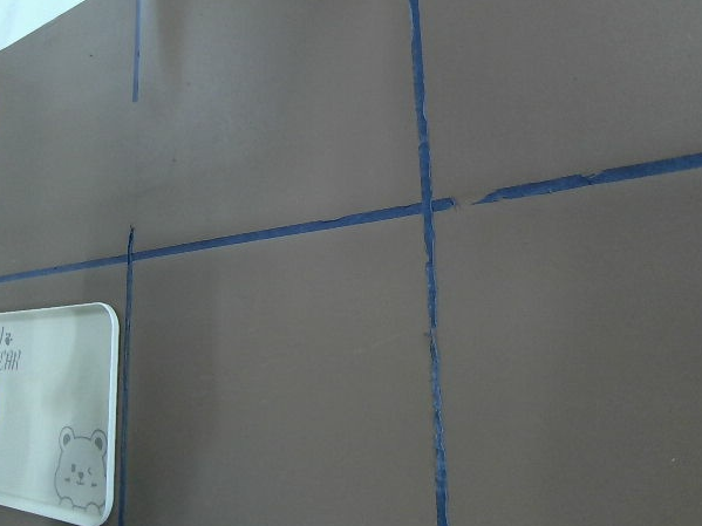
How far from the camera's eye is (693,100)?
37.3cm

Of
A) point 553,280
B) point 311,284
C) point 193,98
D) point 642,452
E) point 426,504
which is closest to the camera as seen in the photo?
point 642,452

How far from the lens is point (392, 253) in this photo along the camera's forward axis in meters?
0.481

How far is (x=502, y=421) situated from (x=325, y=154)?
292 mm

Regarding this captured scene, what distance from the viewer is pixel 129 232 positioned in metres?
0.677

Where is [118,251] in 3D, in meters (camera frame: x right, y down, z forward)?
(-0.294, -0.015, 0.684)

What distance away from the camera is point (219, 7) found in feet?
2.088

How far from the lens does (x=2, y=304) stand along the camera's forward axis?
0.818 m

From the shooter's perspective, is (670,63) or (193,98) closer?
(670,63)

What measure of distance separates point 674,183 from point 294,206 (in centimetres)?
32.7

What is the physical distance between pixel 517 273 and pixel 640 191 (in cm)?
10.3

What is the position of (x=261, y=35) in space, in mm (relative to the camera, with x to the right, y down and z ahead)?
(-98, -251, 595)

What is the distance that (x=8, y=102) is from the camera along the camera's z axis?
0.881m

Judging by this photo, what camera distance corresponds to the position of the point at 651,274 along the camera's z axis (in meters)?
0.375

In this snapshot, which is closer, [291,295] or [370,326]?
[370,326]

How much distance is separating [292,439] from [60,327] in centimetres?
40.8

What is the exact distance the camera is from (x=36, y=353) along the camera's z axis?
29.57 inches

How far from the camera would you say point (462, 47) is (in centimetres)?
46.8

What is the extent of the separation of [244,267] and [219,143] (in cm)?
15.0

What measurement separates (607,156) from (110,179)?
1.949 ft

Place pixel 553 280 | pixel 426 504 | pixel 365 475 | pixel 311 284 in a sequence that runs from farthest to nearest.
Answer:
pixel 311 284 → pixel 365 475 → pixel 426 504 → pixel 553 280

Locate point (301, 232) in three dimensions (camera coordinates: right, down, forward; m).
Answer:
(-0.049, -0.030, 0.536)

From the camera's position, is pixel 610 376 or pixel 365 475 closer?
pixel 610 376
